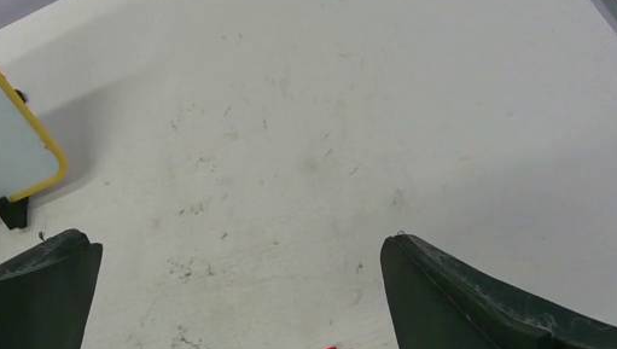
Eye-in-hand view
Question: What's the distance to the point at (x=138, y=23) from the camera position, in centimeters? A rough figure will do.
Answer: About 53 centimeters from the camera.

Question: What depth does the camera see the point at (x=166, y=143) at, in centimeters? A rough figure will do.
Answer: It's roughly 45 centimeters from the lens.

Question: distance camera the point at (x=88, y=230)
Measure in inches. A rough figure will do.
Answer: The depth is 17 inches.

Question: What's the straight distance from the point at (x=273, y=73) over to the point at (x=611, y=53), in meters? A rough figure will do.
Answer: Around 0.25 meters, point to point.

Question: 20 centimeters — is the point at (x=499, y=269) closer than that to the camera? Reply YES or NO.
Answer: NO

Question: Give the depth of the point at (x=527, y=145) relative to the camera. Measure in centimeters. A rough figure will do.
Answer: Its depth is about 37 centimeters.

